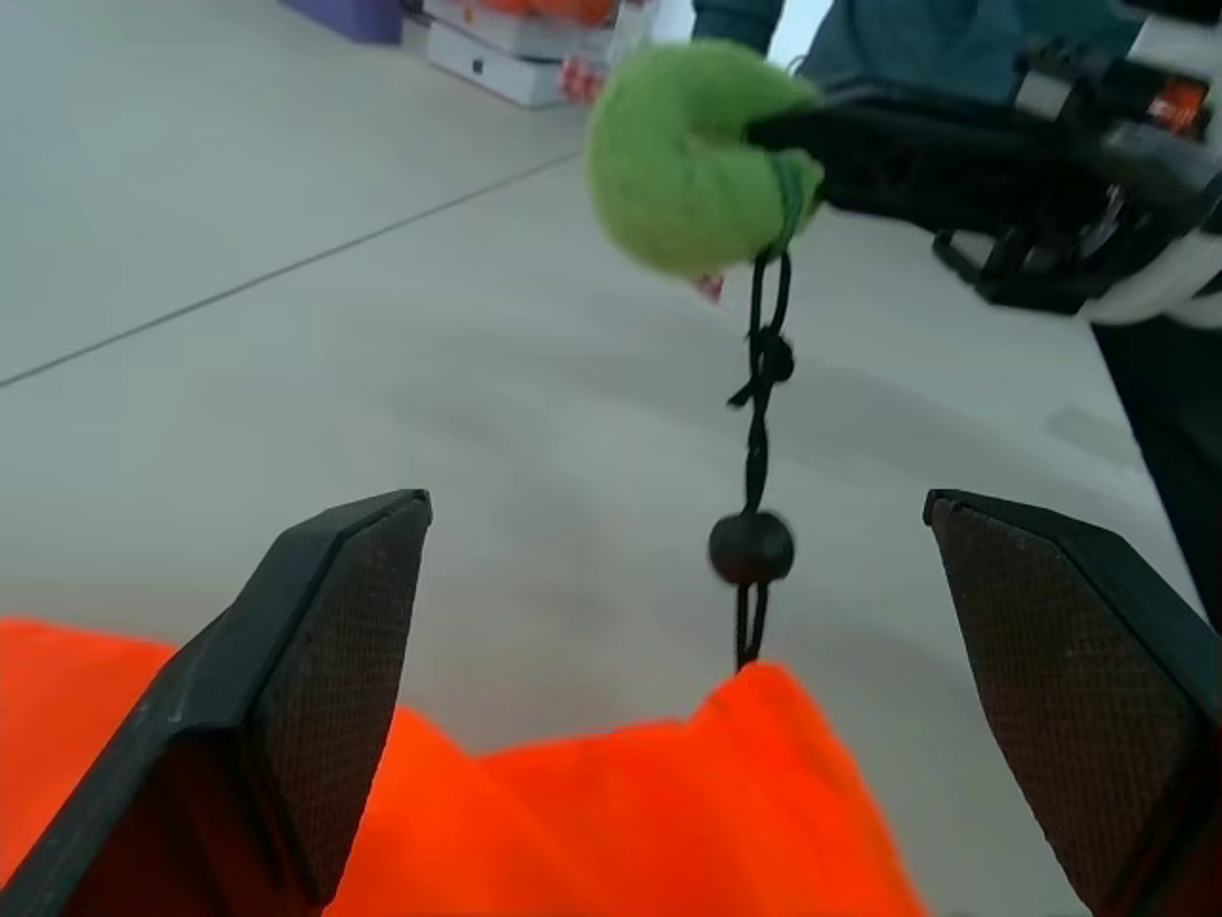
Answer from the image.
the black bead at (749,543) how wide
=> ~1.6 centimeters
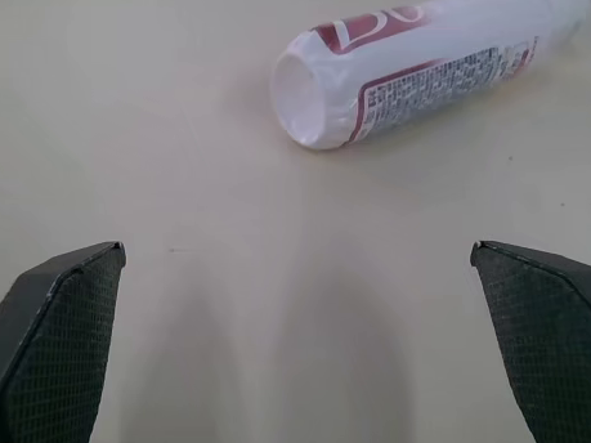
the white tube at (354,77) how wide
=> ~3.7 centimeters
